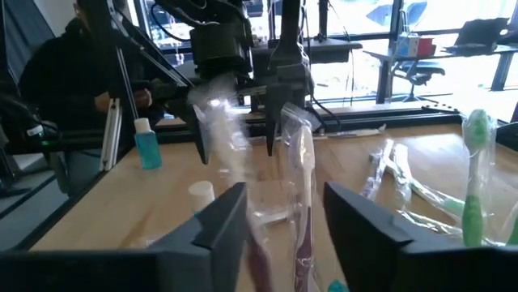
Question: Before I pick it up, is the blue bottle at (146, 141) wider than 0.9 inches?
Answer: yes

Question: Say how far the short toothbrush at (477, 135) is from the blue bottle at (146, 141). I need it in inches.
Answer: 17.4 inches

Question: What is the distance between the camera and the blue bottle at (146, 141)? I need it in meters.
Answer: 0.448 meters

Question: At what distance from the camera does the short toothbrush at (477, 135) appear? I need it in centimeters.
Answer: 18.5 centimeters

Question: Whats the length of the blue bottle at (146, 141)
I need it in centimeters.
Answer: 8.9 centimeters

